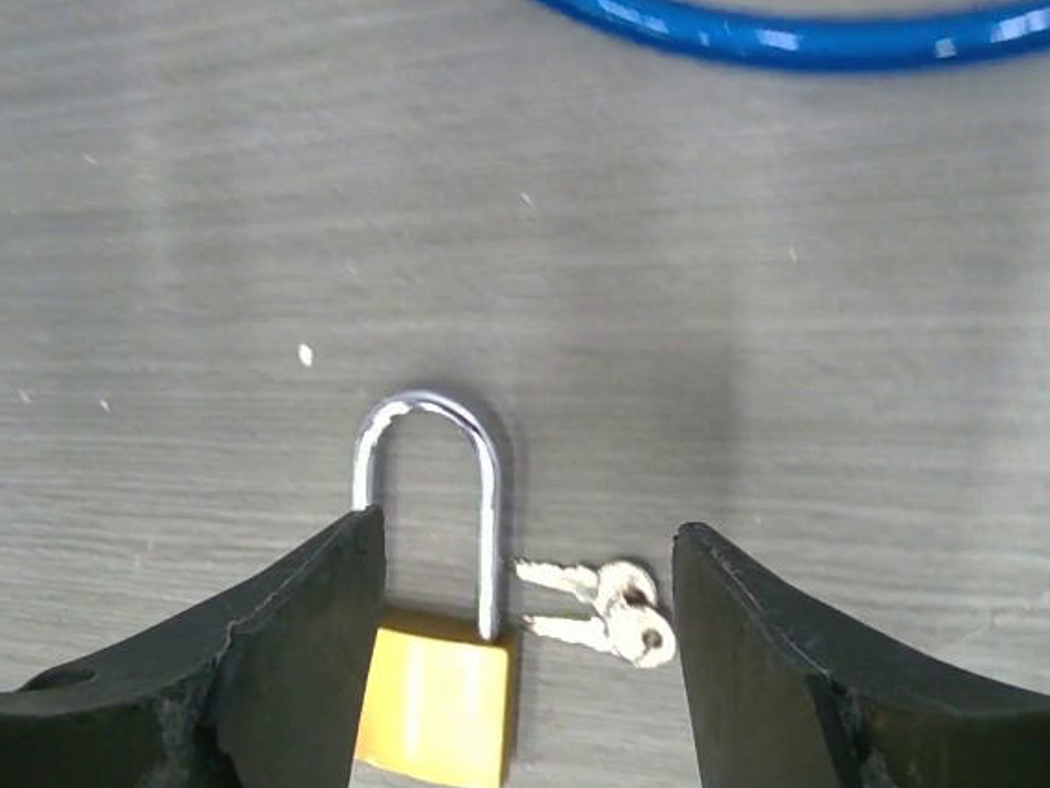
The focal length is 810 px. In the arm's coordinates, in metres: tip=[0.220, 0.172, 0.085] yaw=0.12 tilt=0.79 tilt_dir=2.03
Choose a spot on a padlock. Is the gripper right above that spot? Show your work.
Padlock: pixel (441, 671)
Where the gripper would land: (613, 470)
Gap right in the image ≈ -0.046 m
Gap up in the image ≈ -0.058 m
Image right, in the arm's axes = (cos(yaw), sin(yaw)) = (cos(0.12), sin(0.12)) = (0.993, 0.120)
Image up, in the arm's axes = (-sin(yaw), cos(yaw)) = (-0.120, 0.993)
Move = gap right × image right + gap up × image up = -0.046 × (0.993, 0.120) + (-0.058) × (-0.120, 0.993) = (-0.039, -0.063) m
New position = tip + move = (0.220, 0.172) + (-0.039, -0.063) = (0.181, 0.109) m
Distance to move = √((-0.039)² + (-0.063)²) = 0.074 m
Lined up (within 0.02 m)? 0.074 ≥ 0.02, so no
